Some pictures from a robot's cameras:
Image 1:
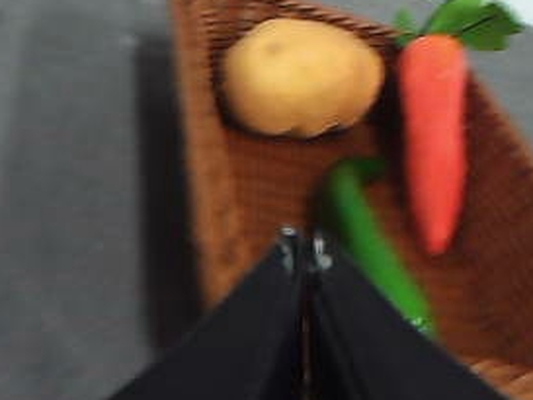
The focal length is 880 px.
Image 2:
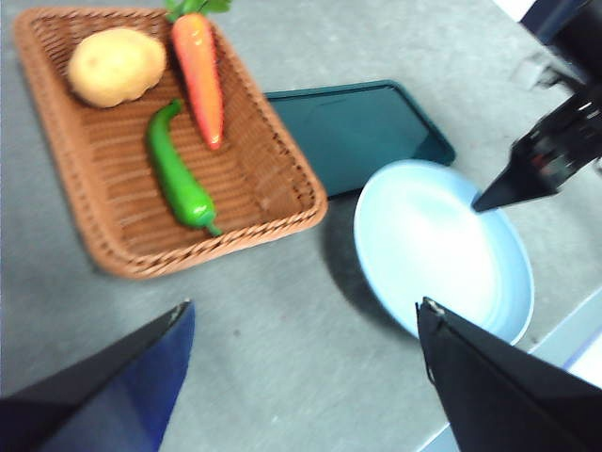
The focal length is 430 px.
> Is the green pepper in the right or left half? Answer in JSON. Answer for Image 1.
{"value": "right"}
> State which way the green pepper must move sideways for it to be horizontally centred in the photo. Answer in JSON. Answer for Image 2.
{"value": "right"}
